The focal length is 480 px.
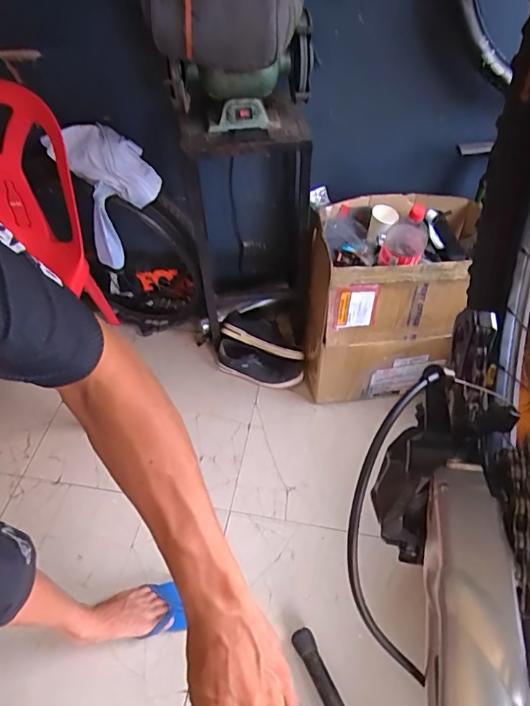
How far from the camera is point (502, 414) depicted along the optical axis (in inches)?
10.19

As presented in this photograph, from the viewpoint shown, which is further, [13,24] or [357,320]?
[13,24]

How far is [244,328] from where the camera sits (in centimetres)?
146.0

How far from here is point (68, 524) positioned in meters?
1.259

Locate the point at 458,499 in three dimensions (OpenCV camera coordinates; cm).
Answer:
(7.6, 5.8, 19.1)

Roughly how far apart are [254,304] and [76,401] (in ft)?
3.622

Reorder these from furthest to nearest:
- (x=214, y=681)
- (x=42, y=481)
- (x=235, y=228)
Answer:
(x=235, y=228), (x=42, y=481), (x=214, y=681)

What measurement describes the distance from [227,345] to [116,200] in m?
0.516

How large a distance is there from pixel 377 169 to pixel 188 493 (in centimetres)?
118.6

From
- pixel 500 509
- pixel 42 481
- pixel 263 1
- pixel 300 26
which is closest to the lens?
pixel 500 509

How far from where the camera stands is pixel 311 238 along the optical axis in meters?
1.277

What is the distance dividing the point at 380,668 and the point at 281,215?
1.140 meters

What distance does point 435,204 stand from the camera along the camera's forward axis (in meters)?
1.226

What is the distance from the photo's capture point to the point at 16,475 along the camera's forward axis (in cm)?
131.9

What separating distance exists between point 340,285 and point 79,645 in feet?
3.239

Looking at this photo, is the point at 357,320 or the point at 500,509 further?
the point at 357,320

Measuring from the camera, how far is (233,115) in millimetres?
1049

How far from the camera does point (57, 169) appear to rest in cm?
120.0

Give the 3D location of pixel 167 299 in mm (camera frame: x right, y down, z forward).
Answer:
(-329, -178, 1626)

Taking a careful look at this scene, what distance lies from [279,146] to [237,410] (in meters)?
0.723

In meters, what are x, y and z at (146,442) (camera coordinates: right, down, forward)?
(-0.101, 0.076, 0.410)

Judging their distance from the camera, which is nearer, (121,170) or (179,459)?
(179,459)

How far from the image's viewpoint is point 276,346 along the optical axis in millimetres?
1430
